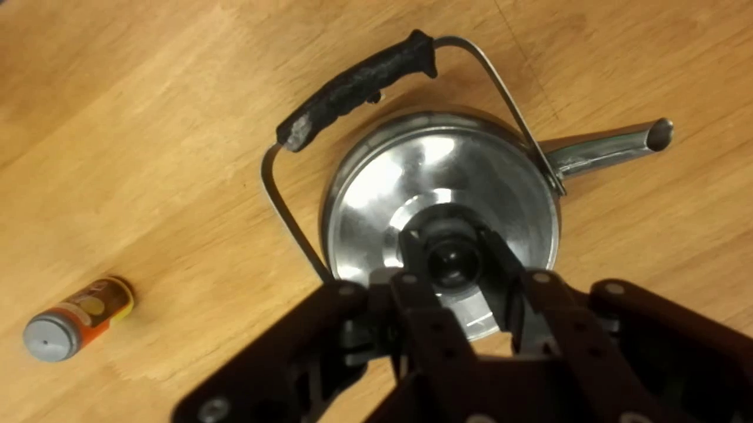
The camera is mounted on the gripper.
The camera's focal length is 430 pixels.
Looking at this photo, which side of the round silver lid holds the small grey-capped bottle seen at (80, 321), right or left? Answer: Left.
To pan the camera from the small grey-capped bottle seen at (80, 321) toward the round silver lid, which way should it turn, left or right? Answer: Right.
